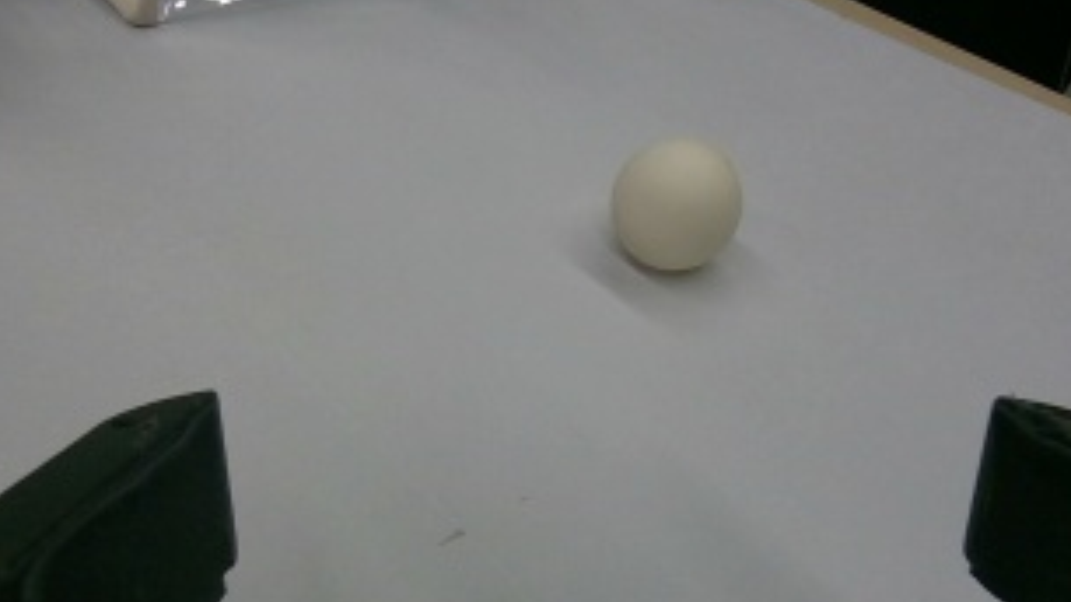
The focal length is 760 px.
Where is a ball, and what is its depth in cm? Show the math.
Pixel: (677, 204)
Endpoints: (675, 138), (675, 271)
Size in pixels = 271 − 138 = 133 px
Real size ≈ 3.9 cm
Distance from the camera = focal length × real size / size in pixels = 760 × 3.9 / 133 = 22.3 cm
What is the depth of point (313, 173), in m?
0.25
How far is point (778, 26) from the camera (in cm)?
39.6
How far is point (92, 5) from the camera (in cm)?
31.3
